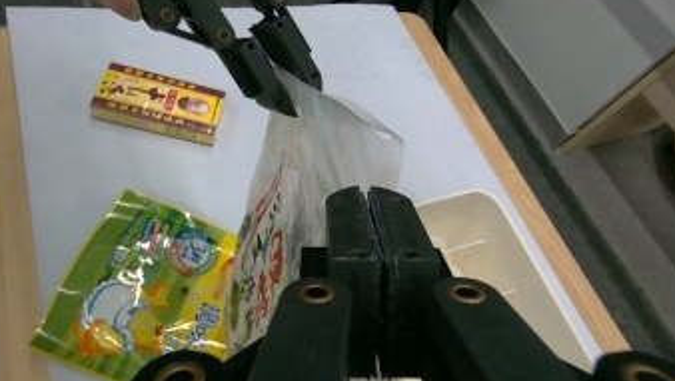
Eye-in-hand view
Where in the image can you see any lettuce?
This photo doesn't show any lettuce.
